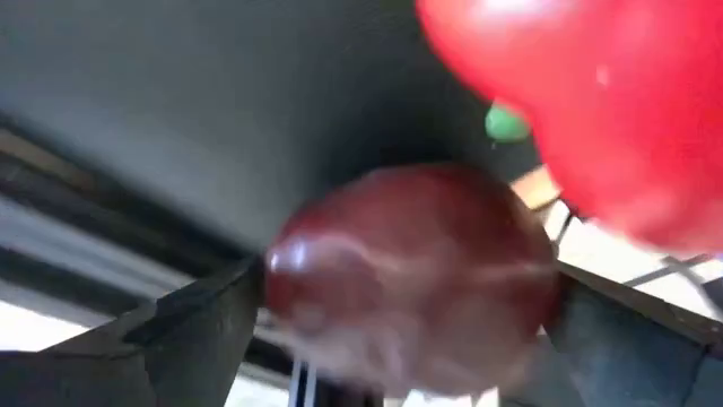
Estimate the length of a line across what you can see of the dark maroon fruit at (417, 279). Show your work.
Physical size ≈ 7.3 cm
Edge pixels: (266, 279), (558, 279)
Apparent size = 558 − 266 = 292 px
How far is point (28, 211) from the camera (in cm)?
11.4
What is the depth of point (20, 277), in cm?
13.2
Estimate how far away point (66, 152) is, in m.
0.119
